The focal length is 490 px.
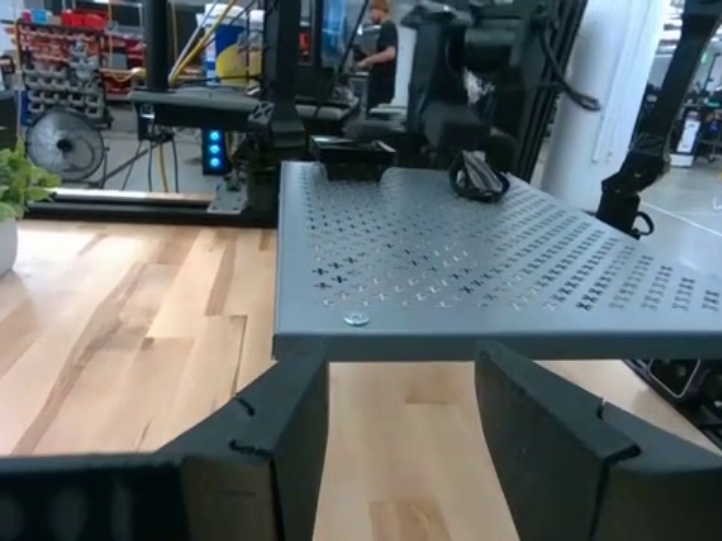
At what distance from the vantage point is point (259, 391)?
76 millimetres

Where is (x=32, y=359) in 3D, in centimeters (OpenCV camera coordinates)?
(-29.8, 8.1, 43.9)

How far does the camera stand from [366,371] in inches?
17.99

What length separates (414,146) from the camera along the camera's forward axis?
0.53 meters

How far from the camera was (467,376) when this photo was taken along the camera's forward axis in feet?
1.50

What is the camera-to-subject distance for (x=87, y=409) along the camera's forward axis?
0.39 meters

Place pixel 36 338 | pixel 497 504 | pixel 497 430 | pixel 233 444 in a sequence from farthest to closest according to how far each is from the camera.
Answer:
pixel 36 338 → pixel 497 504 → pixel 497 430 → pixel 233 444

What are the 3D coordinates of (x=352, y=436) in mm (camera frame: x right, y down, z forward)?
(-7, 131, 383)

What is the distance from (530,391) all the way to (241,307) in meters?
0.49

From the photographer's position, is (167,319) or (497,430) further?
(167,319)

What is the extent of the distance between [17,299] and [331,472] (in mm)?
417

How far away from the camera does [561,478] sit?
6.9 cm

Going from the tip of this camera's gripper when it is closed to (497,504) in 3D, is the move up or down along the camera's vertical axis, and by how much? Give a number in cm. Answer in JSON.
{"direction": "down", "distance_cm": 14.2}

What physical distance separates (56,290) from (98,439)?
0.26m

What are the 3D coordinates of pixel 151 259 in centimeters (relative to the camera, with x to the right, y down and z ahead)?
(-27.8, -1.5, 64.5)

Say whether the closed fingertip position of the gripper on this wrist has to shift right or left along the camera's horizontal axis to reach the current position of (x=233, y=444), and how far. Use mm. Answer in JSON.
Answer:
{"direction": "left", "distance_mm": 27}

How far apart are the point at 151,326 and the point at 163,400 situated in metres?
0.12

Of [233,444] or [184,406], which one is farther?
[184,406]

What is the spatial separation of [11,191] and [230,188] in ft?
1.25

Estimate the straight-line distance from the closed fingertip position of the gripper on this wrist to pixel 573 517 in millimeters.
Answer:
49

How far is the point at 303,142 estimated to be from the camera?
2.339 feet

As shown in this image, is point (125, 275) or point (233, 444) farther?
point (125, 275)

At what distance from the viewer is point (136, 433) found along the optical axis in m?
0.37

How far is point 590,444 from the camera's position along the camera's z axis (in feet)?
0.21

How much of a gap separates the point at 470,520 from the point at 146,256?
52.6 centimetres

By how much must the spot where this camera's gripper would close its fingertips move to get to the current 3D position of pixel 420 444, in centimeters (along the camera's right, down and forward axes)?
(3.6, 11.6, 27.0)

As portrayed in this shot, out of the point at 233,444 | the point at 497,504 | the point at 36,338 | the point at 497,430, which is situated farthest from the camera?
the point at 36,338
